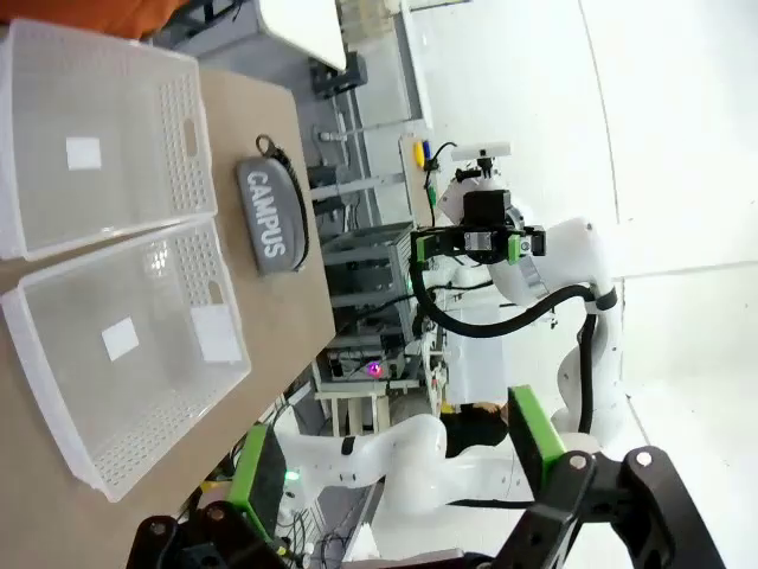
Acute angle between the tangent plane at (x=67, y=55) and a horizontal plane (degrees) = 79
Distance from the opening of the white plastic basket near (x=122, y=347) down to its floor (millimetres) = 73
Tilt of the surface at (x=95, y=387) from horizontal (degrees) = 1
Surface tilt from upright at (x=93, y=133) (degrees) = 89
